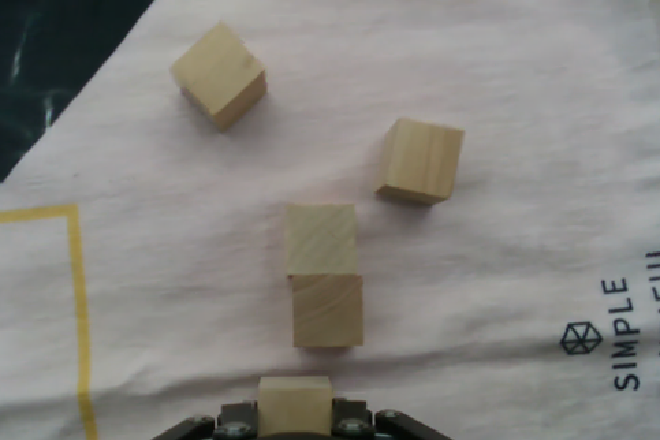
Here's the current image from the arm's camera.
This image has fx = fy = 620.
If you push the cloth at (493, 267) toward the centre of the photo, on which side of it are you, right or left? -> right
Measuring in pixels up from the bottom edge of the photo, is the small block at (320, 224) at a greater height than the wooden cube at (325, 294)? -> yes
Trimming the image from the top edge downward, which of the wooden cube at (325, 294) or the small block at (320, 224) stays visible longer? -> the wooden cube
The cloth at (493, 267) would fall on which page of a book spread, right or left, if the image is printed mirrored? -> left
